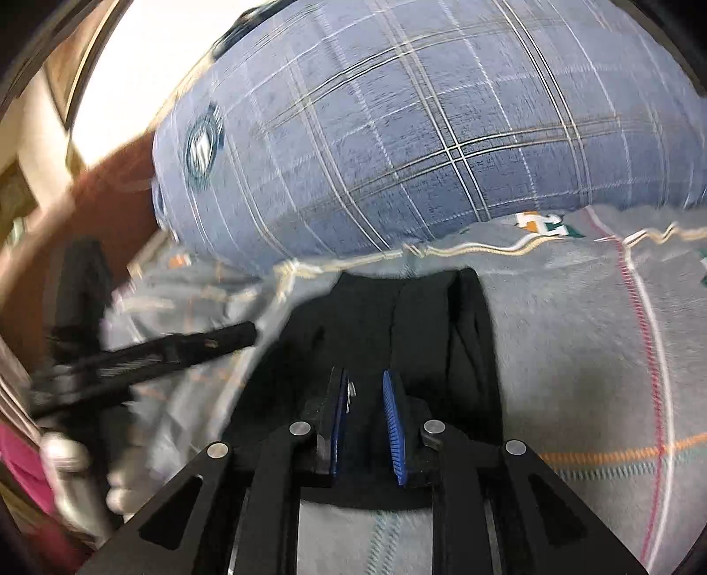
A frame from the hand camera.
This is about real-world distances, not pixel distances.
Calculate the distance from pixel (431, 439) to pixel (383, 294). Roughly is fine. About 14 cm
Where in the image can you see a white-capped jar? Not in frame
Estimate the distance between the camera and pixel (340, 90). Roughly is fine. About 28 cm
Find the depth of the blue plaid pillow at (420, 132). Roughly is fine. About 28 cm
